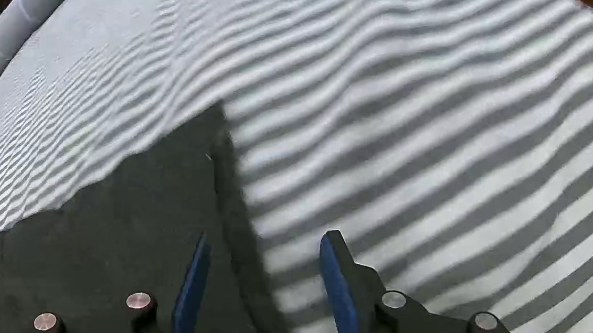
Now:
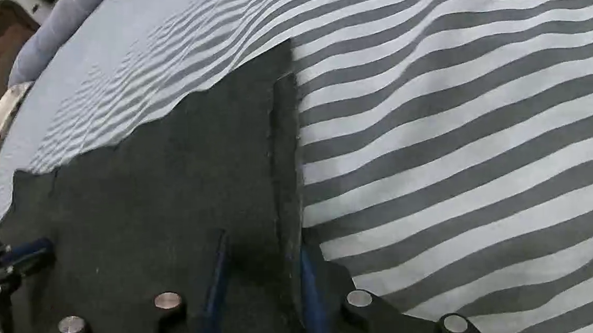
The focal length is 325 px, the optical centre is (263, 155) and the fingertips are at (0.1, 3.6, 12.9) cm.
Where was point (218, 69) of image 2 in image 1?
[151, 128]
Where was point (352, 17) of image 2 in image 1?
[278, 68]
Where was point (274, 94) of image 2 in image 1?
[211, 154]
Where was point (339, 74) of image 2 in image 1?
[271, 129]
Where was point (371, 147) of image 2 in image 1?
[310, 197]
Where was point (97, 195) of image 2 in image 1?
[46, 259]
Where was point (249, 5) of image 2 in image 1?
[174, 56]
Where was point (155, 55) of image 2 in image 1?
[85, 110]
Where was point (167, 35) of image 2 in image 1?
[94, 88]
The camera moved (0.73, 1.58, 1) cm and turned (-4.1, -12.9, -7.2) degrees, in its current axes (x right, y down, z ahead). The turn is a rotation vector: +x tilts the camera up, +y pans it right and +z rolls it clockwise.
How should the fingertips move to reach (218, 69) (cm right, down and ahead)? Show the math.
Same point in image 1: (151, 128)
Lens distortion: small
With the camera's turn undone = (151, 128) rotated by (4.1, 12.9, 7.2) degrees = (233, 97)
Disparity in y = 97 - 69 = 28 px
Pixels from centre = 97 - 155 = -58 px
Depth = (focal length * move down - pixels from centre * move ahead) / disparity = (325 * 1.58 - (-58) * 1) / 28 = (513.5 - (-58)) / 28 = 571.5 / 28 = 20.4 cm
Right of the camera = (x - centre x) * depth / focal length = (218 - 263) * 20.4 / 325 = -2.8 cm
Down from the camera = (y - centre y) * depth / focal length = (69 - 155) * 20.4 / 325 = -5.4 cm
Offset = (right, down, depth) - fingertips = (-2.8, -5.4, 20.4) - (0.1, 3.6, 12.9) = (-2.9, -9.0, 7.5) cm
Between the fingers? no
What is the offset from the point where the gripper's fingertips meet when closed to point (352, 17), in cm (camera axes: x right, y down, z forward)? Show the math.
Same point in image 1: (278, 68)
Lens distortion: too large to triangulate
Depth by eye ≈ 16.2 cm
Right of the camera ≈ 4.9 cm
Down from the camera ≈ -7.6 cm
Offset = (right, down, depth) - fingertips = (4.9, -7.6, 16.2) - (0.1, 3.6, 12.9) = (4.8, -11.2, 3.3) cm
Between the fingers? no
